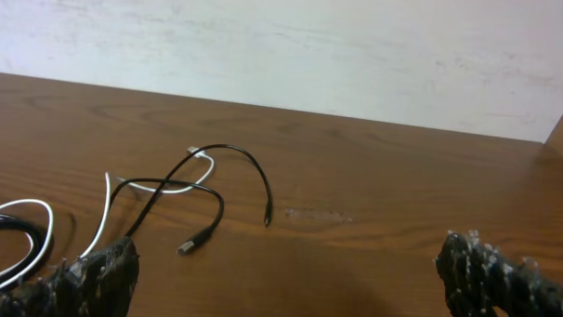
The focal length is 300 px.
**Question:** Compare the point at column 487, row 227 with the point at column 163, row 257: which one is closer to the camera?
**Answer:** The point at column 163, row 257

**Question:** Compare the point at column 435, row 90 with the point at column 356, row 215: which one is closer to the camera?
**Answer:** The point at column 356, row 215

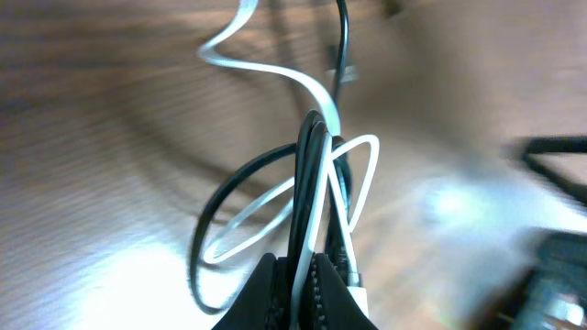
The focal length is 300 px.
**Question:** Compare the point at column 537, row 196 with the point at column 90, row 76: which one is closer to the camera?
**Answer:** The point at column 90, row 76

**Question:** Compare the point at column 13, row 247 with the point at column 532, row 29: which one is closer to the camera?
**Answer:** The point at column 13, row 247

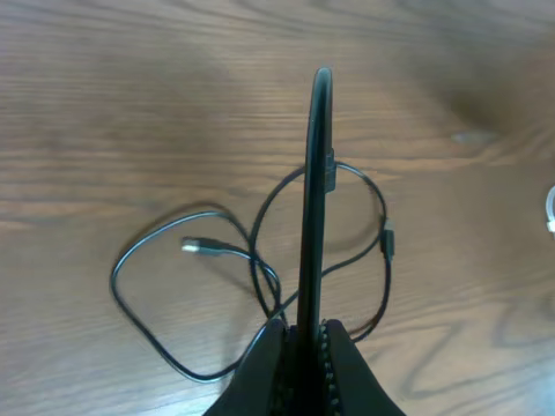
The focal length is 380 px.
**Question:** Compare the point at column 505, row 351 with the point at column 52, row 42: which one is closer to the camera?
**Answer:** The point at column 52, row 42

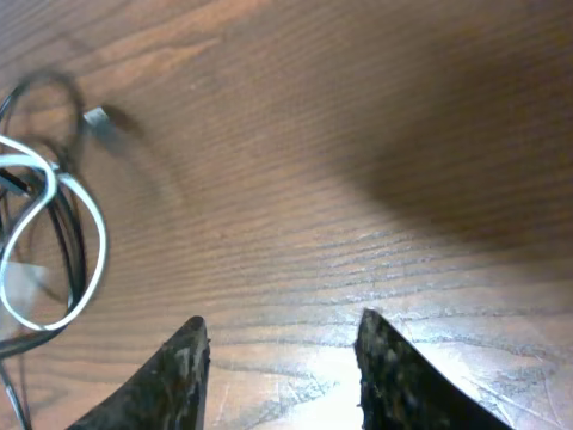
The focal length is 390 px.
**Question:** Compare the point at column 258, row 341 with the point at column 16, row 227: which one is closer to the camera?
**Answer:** The point at column 258, row 341

